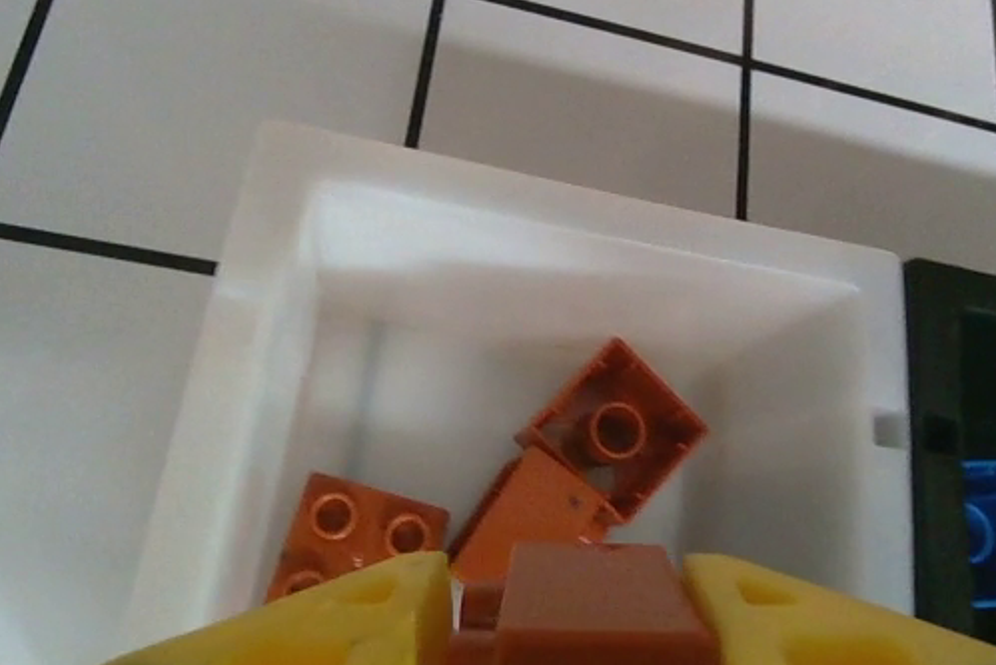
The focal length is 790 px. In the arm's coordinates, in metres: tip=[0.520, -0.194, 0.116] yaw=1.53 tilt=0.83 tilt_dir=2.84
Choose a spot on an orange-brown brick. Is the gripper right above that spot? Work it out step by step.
Orange-brown brick: pixel (595, 630)
Spot straight below the gripper: (563, 591)
Offset right in the image ≈ -0.004 m
Offset up in the image ≈ -0.003 m
Image right, in the arm's axes = (cos(yaw), sin(yaw)) = (cos(1.53), sin(1.53)) = (0.041, 0.999)
Image up, in the arm's axes = (-sin(yaw), cos(yaw)) = (-0.999, 0.041)
Move = offset right × image right + offset up × image up = -0.004 × (0.041, 0.999) + (-0.003) × (-0.999, 0.041) = (0.003, -0.004) m
Target = tip + move = (0.520, -0.194) + (0.003, -0.004) = (0.523, -0.198) m
Distance to move = √(0.003² + (-0.004)²) = 0.005 m
Lined up (within 0.02 m)? 0.005 < 0.02, so yes
